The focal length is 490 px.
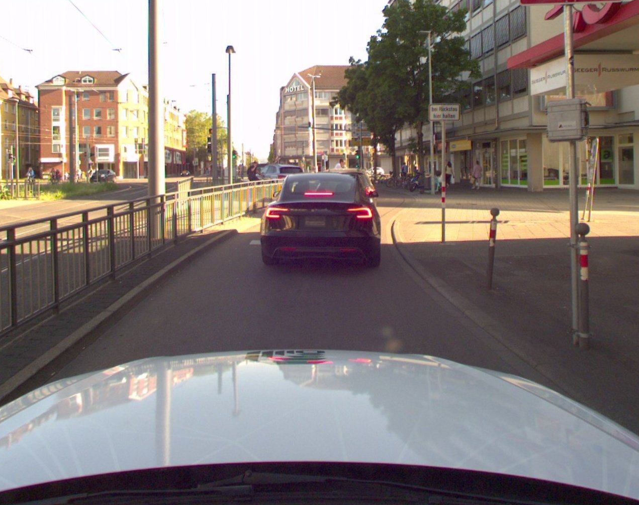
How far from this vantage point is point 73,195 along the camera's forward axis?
24794 millimetres

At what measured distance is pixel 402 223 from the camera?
1297 centimetres

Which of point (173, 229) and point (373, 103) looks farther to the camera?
point (373, 103)

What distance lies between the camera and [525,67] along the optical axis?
9391 mm

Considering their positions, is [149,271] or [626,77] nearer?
[149,271]

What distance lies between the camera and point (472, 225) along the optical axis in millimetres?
12388

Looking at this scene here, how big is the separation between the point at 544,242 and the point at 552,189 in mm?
18731

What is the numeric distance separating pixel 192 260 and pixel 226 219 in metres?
4.58

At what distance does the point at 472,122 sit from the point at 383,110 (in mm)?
8474

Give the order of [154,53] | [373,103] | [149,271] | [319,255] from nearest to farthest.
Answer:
[149,271], [319,255], [154,53], [373,103]

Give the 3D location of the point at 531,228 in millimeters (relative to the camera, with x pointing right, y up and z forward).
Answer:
(4770, 614, 11663)

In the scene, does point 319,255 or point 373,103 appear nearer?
point 319,255

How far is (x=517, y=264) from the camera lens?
756cm

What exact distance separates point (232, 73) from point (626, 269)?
9.64 meters

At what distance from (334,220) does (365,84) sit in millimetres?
29364

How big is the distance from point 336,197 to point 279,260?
1324mm

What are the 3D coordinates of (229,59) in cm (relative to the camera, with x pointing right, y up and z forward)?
(-244, 509, 1224)

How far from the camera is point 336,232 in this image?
7057mm

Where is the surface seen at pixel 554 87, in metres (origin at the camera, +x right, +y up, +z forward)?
(4.09, 2.88, 8.54)

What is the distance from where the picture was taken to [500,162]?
29.5 m

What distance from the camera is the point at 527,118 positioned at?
26.3 meters

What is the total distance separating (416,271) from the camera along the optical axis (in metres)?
7.42

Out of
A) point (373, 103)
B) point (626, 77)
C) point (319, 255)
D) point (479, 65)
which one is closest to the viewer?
point (319, 255)
